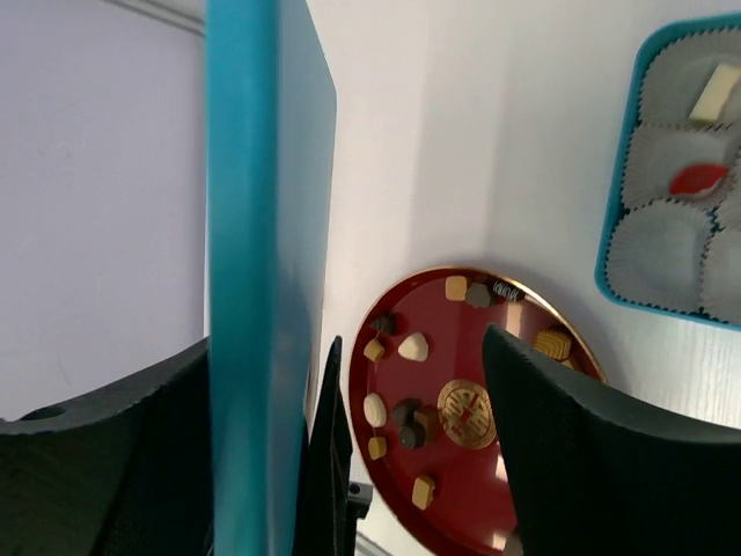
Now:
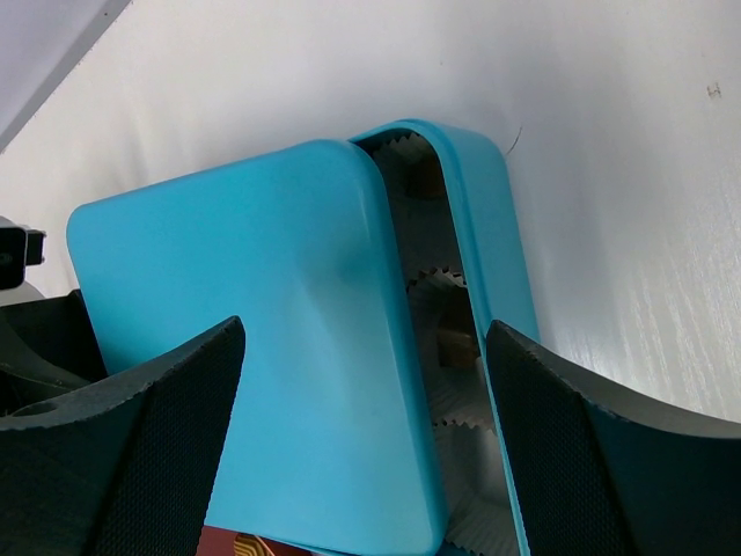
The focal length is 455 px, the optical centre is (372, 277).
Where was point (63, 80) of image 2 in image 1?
out of view
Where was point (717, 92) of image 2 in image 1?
out of view
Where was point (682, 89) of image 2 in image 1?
out of view
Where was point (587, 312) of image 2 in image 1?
out of view
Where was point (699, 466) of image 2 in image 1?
on the gripper
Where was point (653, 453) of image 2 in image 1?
on the gripper
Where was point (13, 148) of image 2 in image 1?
out of view
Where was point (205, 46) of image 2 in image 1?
out of view
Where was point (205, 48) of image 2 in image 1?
out of view
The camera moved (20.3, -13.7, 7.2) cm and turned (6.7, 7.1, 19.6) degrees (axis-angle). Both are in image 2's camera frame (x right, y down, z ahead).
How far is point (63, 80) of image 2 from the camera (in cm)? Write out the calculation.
Same point in image 1: out of view, so can't triangulate
Estimated depth ≈ 39.4 cm
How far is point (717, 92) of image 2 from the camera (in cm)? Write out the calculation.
Same point in image 1: out of view, so can't triangulate
Estimated depth ≈ 15.4 cm
